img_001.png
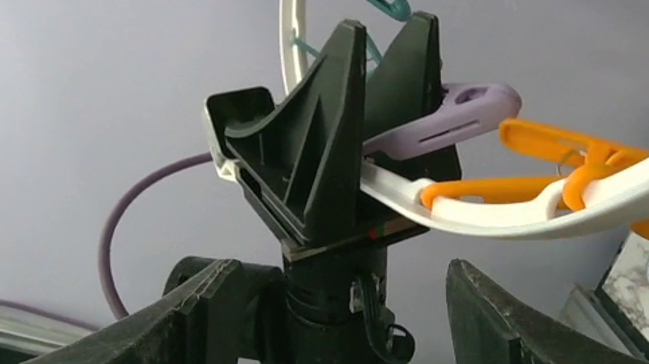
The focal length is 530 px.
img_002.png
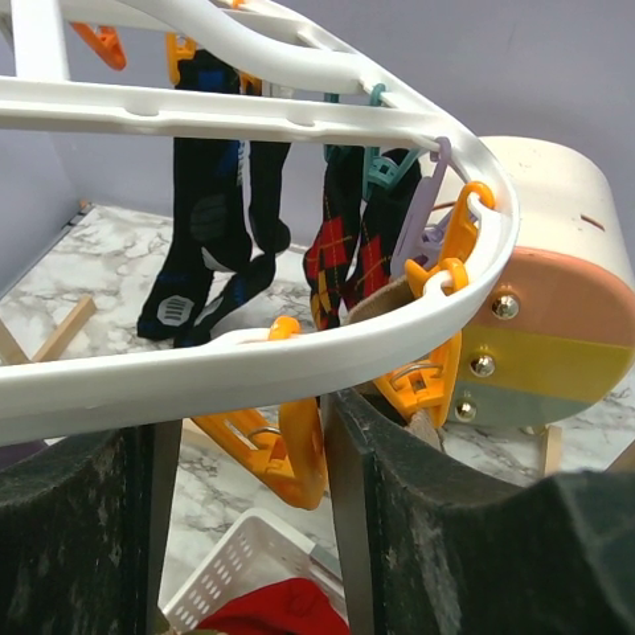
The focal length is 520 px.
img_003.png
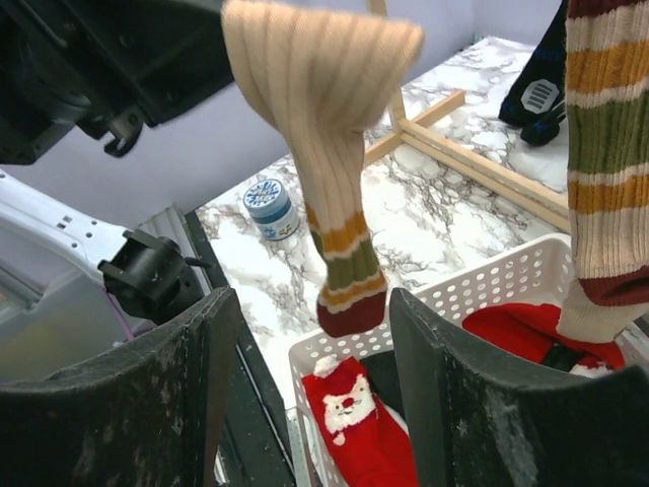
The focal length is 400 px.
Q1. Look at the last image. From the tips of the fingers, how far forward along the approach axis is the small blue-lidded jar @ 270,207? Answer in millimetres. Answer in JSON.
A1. {"estimate_mm": 328}

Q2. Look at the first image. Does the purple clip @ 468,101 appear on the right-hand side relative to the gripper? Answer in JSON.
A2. {"estimate": true}

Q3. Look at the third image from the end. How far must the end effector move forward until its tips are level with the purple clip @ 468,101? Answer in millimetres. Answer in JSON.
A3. {"estimate_mm": 75}

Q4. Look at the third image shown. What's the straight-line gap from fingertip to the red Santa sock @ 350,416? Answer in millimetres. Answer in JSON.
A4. {"estimate_mm": 262}

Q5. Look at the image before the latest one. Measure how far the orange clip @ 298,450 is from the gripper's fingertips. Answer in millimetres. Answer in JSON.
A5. {"estimate_mm": 28}

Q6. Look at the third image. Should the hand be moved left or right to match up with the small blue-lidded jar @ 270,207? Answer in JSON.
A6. {"estimate": "left"}

